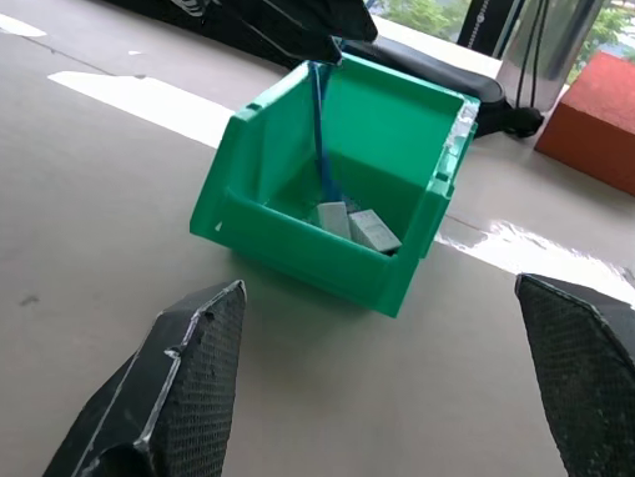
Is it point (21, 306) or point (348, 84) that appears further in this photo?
point (348, 84)

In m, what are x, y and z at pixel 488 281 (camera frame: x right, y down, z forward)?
(0.112, 0.028, 0.317)

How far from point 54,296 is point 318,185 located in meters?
0.174

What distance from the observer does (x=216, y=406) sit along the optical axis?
8.2cm

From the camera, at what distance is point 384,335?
0.261 m

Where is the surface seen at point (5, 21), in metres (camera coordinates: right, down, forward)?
(-0.300, -0.208, 0.479)

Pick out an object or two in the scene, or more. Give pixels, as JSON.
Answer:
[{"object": "cable", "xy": [318, 116]}]

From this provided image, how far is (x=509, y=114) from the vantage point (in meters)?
0.490

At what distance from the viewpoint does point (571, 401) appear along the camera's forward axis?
0.254 feet

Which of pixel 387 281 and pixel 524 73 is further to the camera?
pixel 524 73

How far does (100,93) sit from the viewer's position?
412 mm

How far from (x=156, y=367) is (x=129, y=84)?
0.418 metres

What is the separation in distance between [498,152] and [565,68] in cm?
12.7

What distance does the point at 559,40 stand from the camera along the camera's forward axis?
1.582ft

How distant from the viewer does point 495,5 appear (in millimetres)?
824

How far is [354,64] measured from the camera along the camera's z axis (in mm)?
324

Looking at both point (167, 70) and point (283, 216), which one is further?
point (167, 70)

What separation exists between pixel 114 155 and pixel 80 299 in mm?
135
